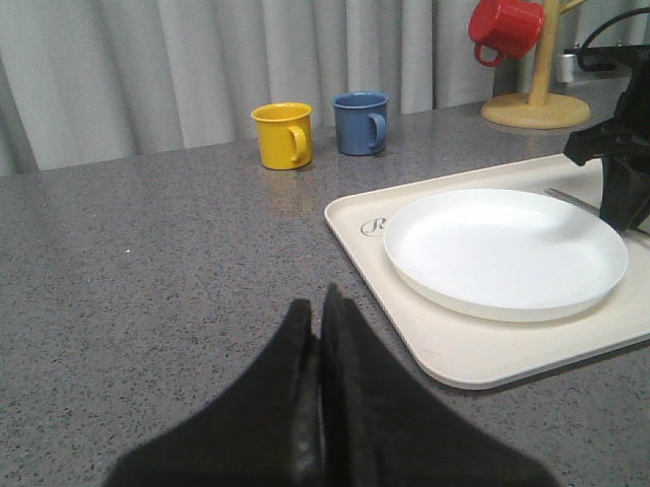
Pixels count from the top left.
Question: Setting something down next to the yellow mug but not between the wooden mug tree and the yellow mug, which side of the yellow mug should it go, right or left?
Answer: Left.

Question: If the photo is flipped horizontally, on which side of the wooden mug tree would the yellow mug appear: right or left?
Answer: Right.

